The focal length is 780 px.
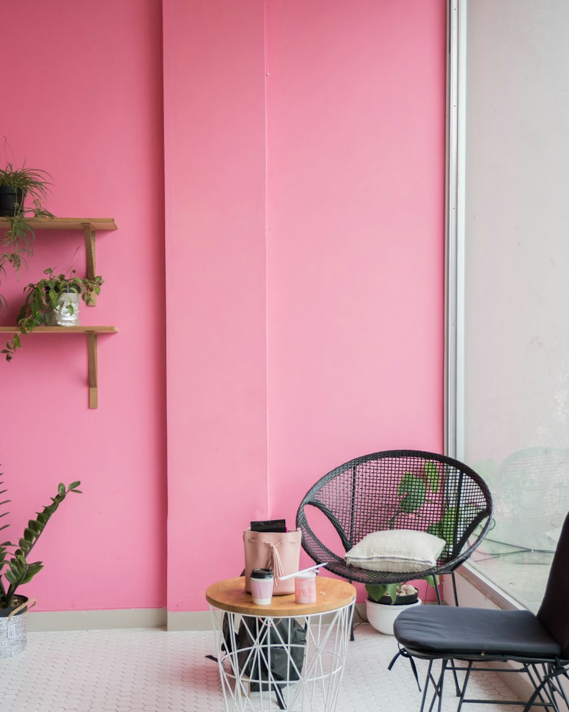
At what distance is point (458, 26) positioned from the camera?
3637mm

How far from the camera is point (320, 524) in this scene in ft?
12.1

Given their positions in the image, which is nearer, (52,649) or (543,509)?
(543,509)

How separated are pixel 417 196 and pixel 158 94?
131 centimetres

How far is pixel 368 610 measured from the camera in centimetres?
353

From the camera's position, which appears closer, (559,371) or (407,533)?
(559,371)

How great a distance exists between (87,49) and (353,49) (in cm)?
125

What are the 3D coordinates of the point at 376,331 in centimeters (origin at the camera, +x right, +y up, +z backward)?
(44, 11, -371)

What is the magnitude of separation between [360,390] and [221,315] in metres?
0.75

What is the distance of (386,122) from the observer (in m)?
3.70

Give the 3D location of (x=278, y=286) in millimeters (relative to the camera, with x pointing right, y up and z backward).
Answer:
(-29, 327, -3680)

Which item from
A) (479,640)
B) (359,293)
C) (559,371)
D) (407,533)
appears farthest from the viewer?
(359,293)

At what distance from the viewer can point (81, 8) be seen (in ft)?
11.8

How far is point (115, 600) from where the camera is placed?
3592 millimetres

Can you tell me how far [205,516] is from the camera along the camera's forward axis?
11.7 ft

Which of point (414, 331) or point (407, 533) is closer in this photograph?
point (407, 533)

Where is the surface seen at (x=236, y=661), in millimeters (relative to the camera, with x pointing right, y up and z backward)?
(-147, -938, -2387)

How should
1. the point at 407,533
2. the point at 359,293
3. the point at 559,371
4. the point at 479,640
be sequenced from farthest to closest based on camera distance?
the point at 359,293
the point at 407,533
the point at 559,371
the point at 479,640

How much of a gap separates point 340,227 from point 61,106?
4.61 feet

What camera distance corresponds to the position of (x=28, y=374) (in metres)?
3.57

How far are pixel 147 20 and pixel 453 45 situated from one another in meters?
1.43

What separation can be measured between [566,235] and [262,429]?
5.35 feet

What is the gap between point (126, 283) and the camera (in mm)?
3616
